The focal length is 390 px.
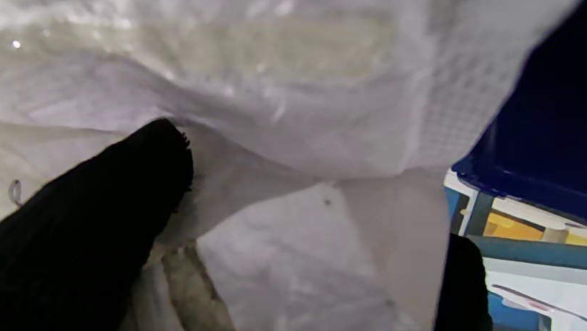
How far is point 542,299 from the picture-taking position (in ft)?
1.208

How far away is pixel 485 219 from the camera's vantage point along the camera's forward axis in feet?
1.210

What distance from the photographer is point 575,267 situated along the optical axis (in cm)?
37.3

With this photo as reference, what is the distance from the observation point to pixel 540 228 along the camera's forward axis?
36.8 centimetres

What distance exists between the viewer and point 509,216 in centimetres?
36.7

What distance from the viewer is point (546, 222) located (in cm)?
36.8
